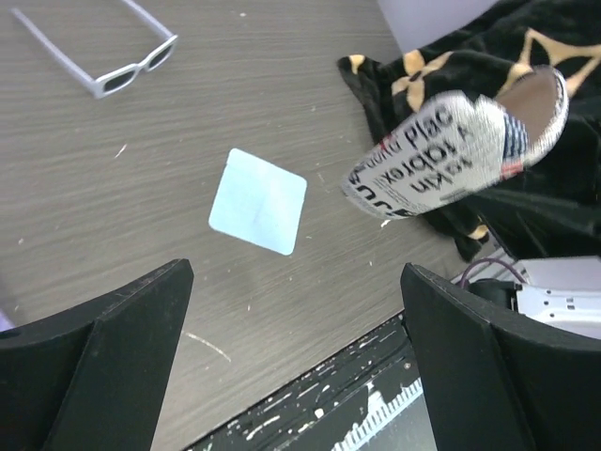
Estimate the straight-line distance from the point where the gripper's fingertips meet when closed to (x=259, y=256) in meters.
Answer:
0.394

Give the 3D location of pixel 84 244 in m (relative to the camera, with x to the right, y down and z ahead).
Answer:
(-0.256, 0.021, 0.433)

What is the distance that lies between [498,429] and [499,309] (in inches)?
1.17

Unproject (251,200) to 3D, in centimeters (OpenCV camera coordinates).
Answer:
(-7.5, -4.0, 55.8)

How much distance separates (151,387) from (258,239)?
43.7 cm

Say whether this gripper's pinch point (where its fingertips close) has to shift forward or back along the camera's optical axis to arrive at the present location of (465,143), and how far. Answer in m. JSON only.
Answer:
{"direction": "forward", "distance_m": 0.043}

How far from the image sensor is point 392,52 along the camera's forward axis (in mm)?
847

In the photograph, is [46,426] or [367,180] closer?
[46,426]

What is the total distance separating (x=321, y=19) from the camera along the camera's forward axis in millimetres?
760

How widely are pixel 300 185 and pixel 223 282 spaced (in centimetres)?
20.8

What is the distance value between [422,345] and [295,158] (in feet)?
1.722

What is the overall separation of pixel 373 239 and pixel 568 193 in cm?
39.6

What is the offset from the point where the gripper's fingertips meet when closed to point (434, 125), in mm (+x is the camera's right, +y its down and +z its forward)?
(73, -71, 46)

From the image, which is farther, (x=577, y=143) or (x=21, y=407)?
(x=577, y=143)

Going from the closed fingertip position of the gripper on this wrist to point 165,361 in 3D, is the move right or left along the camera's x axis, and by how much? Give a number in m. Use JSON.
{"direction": "left", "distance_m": 0.043}

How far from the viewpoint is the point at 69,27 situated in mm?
497

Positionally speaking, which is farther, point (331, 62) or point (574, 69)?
point (331, 62)

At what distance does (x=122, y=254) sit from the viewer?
450mm

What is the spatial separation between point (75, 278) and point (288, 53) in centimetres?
52.3

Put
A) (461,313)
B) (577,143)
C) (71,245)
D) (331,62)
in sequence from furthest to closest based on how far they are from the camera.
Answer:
(331,62) → (71,245) → (577,143) → (461,313)

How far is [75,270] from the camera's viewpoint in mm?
421

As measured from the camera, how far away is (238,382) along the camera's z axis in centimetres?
47.2

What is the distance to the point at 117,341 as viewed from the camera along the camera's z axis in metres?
0.089

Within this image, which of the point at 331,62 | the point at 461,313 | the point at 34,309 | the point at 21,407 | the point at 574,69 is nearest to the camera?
the point at 21,407

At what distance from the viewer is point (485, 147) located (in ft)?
0.621

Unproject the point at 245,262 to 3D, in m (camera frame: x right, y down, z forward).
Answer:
(-0.078, 0.051, 0.525)

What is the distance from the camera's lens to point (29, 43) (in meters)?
0.468
